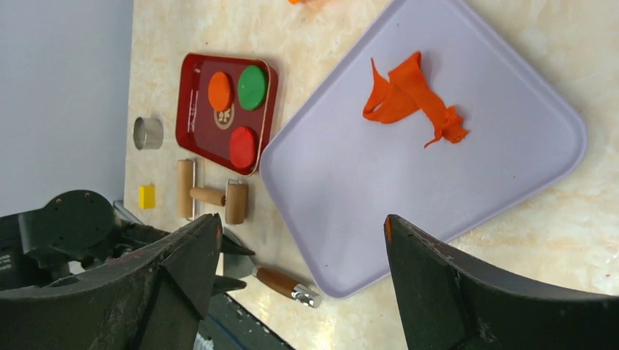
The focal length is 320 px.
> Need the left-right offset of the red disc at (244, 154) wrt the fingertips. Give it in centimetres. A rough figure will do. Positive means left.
9
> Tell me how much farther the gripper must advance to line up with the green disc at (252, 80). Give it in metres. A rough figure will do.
0.32
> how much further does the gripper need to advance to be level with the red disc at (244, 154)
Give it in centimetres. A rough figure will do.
25
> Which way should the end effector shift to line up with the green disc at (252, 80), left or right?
left
